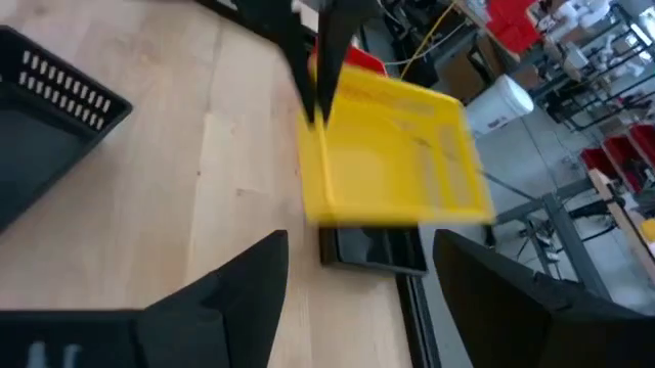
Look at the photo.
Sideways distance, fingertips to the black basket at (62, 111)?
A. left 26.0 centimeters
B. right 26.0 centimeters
A. left 26.0 centimeters
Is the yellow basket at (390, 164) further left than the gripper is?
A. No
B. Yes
A. No
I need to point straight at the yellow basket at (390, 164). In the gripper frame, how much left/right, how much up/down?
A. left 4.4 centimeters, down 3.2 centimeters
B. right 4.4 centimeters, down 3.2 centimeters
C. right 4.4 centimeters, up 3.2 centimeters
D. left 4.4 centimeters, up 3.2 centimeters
B. right 4.4 centimeters, down 3.2 centimeters
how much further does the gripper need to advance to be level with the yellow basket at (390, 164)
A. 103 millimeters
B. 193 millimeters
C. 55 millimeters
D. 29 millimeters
B. 193 millimeters
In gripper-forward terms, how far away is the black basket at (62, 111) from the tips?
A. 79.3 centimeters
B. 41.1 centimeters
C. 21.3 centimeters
C. 21.3 centimeters
